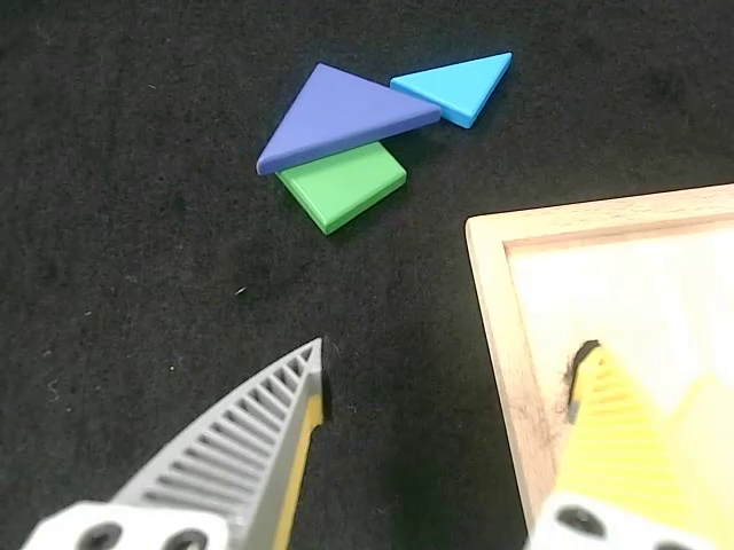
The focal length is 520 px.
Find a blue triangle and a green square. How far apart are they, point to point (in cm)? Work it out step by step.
Blue triangle: pixel (458, 86), depth ≈ 18.8 cm
Green square: pixel (344, 186), depth ≈ 17.6 cm
Difference across the image ≈ 5.5 cm
Depth difference = 18.8 − 17.6 = 1.2 cm
Distance = √(difference across the image² + depth difference²) = √(5.5² + 1.2²) = 5.6 cm
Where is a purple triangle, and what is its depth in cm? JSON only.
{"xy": [344, 115], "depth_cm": 17.5}
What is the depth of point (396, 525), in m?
0.15
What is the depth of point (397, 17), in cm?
21.0
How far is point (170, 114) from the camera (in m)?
0.20
